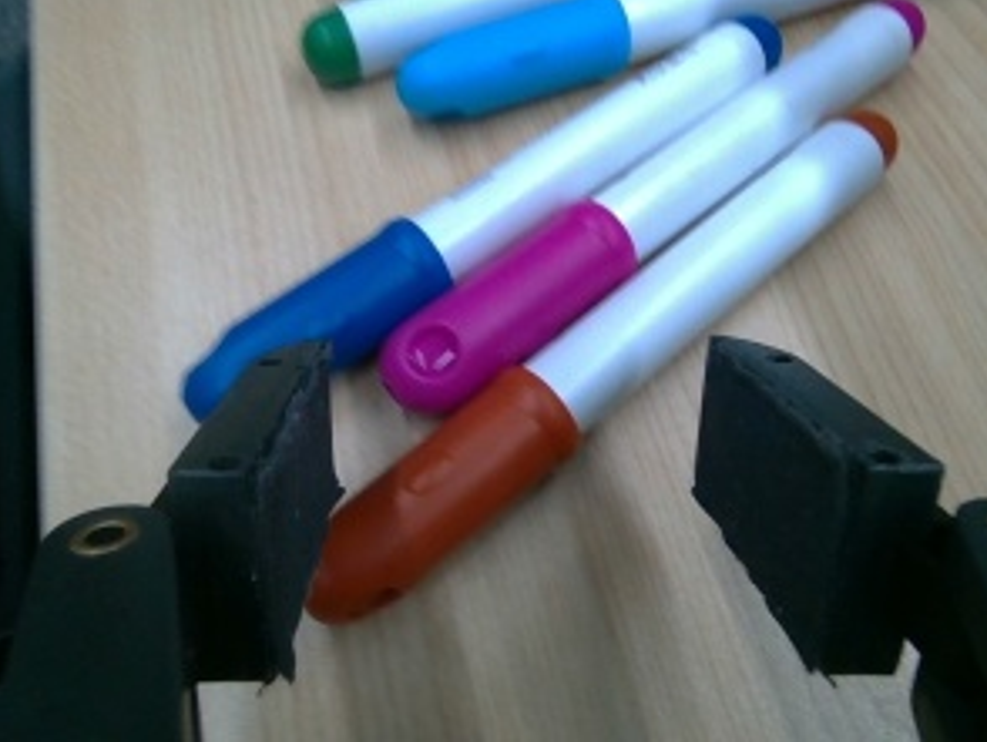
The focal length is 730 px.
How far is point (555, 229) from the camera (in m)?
0.125
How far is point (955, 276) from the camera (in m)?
0.139
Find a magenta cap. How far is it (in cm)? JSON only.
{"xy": [495, 320], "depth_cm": 11.8}
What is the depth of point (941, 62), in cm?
16.2
